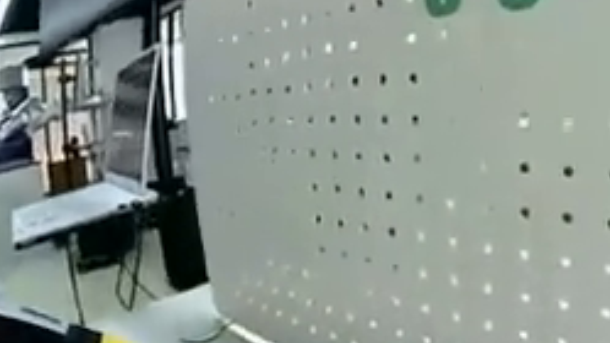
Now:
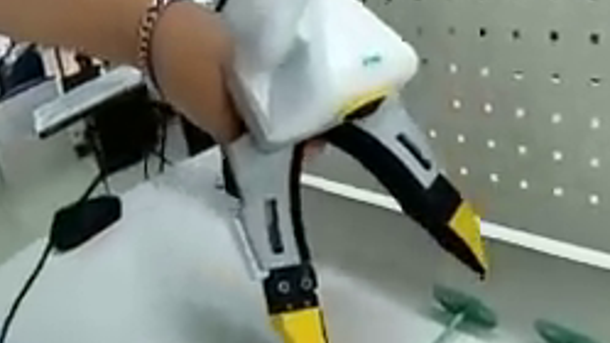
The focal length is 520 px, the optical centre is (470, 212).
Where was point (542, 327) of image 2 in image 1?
out of view
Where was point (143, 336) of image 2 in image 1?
out of view
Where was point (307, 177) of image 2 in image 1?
out of view
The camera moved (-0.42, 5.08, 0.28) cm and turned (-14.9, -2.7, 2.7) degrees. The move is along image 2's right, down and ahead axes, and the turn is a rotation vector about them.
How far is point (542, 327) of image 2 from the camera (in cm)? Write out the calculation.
Same point in image 1: out of view, so can't triangulate
Estimated depth ≈ 28.3 cm
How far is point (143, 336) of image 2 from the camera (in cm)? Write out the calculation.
Same point in image 1: out of view, so can't triangulate
Estimated depth ≈ 31.2 cm
